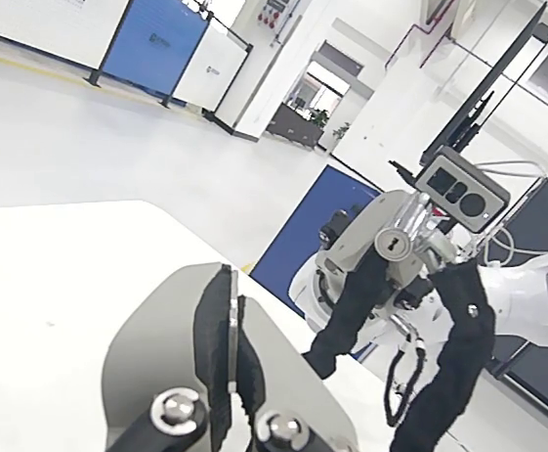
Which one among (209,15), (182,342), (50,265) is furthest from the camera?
(209,15)

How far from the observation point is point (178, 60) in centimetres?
549.8

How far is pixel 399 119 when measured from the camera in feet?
25.94

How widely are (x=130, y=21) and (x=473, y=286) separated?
4.91 m

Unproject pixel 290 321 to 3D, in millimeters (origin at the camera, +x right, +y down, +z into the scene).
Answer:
(28, 157, 766)

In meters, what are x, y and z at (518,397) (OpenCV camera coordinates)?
(2.286, 1.584, 4.302)

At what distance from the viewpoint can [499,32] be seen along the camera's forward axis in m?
7.89

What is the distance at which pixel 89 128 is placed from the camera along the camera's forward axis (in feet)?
10.52

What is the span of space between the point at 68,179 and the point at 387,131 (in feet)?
21.06

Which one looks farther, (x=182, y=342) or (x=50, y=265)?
(x=50, y=265)

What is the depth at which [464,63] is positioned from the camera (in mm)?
7765

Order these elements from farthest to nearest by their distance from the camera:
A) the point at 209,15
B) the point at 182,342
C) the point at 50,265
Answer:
the point at 209,15 → the point at 50,265 → the point at 182,342

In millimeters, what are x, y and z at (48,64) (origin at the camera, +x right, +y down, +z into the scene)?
(-1882, -1354, 3957)

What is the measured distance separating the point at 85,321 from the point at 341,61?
27.749 feet

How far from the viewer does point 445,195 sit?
14.83 inches

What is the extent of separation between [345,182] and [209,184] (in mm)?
2786

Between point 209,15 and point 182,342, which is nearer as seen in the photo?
point 182,342

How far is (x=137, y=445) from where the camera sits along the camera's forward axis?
3.09 inches

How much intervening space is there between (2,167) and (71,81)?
222.3cm

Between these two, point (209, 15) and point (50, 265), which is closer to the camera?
point (50, 265)

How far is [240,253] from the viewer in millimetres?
3056

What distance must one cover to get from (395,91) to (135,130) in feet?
17.08

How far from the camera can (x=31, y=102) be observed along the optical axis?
2.94m
